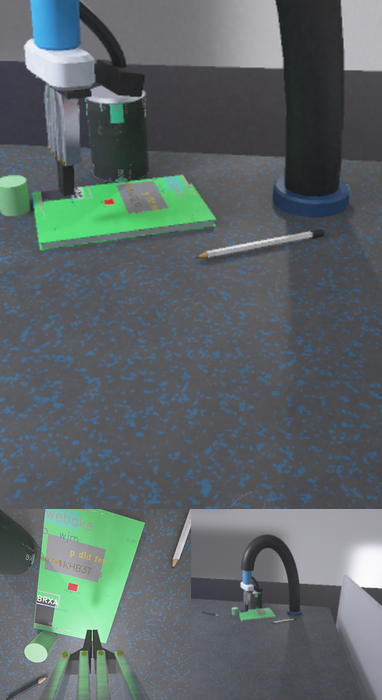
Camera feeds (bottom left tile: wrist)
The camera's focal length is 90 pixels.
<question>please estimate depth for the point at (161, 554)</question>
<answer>Approx. 13.5 centimeters</answer>
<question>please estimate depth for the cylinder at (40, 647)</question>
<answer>Approx. 12.5 centimeters</answer>
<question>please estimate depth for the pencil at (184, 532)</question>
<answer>Approx. 12.3 centimeters</answer>
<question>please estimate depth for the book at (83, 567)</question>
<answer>Approx. 12.5 centimeters</answer>
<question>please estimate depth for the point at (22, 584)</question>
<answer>Approx. 13.6 centimeters</answer>
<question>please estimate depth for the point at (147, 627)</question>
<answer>Approx. 16.6 centimeters</answer>
